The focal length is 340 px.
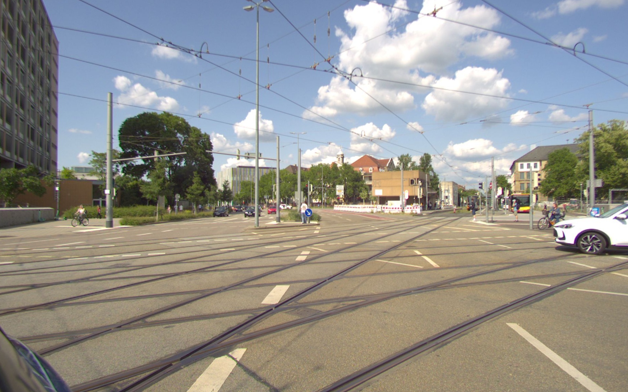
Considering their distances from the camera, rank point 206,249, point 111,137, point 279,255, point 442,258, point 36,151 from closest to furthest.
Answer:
point 442,258
point 279,255
point 206,249
point 111,137
point 36,151

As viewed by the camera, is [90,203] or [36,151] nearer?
[90,203]

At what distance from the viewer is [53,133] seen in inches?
2928

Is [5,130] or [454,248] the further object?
[5,130]

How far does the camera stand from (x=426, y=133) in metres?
19.6

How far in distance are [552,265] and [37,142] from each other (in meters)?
77.4

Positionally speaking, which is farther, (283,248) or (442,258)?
(283,248)

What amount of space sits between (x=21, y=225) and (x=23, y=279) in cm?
2857

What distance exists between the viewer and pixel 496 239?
51.2 ft

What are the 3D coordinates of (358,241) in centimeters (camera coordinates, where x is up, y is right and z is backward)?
(-193, 195, -1484)

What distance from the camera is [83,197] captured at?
4829 centimetres

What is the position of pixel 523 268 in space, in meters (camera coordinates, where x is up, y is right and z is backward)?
(-1.68, 5.01, -8.21)

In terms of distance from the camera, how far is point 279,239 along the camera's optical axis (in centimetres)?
1617

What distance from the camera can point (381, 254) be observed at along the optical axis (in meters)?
10.8

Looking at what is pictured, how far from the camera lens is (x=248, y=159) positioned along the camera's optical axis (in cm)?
2918

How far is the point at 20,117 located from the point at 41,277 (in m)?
58.2

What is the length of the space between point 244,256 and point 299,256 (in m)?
1.68

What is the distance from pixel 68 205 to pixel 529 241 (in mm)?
54217

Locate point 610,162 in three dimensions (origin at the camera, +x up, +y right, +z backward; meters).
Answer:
(7.44, 68.27, -79.39)

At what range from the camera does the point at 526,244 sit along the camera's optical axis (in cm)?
1328

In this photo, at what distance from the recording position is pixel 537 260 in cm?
950

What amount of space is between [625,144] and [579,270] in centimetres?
9507

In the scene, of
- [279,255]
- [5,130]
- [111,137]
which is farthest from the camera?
[5,130]
